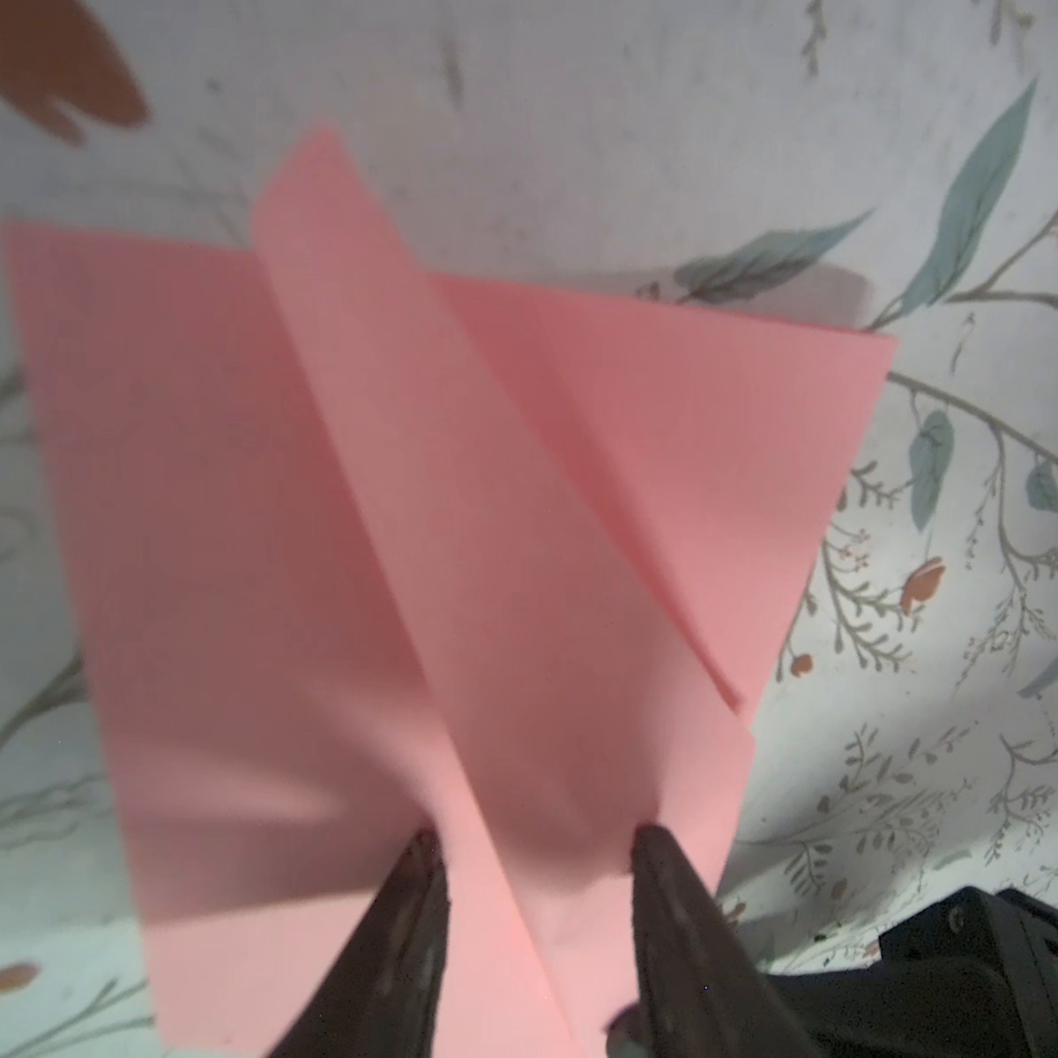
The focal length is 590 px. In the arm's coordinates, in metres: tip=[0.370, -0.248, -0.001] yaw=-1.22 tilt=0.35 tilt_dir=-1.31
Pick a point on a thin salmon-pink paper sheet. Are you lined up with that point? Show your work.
Thin salmon-pink paper sheet: at (297, 487)
Where the gripper would land: (532, 844)
Offset right in the picture ≈ -0.024 m
Offset up in the picture ≈ 0.063 m
Picture right, in the arm's axes = (cos(yaw), sin(yaw)) = (cos(-1.22), sin(-1.22)) = (0.344, -0.939)
Picture up, in the arm's axes = (-sin(yaw), cos(yaw)) = (0.939, 0.344)
Move = offset right * picture right + offset up * picture up = -0.024 * (0.344, -0.939) + 0.063 * (0.939, 0.344) = (0.051, 0.044) m
New position = tip + move = (0.370, -0.248) + (0.051, 0.044) = (0.421, -0.204) m
Distance to move = sqrt(0.051^2 + 0.044^2) = 0.067 m
Lined up (within 0.02 m)? 0.067 >= 0.02, so no
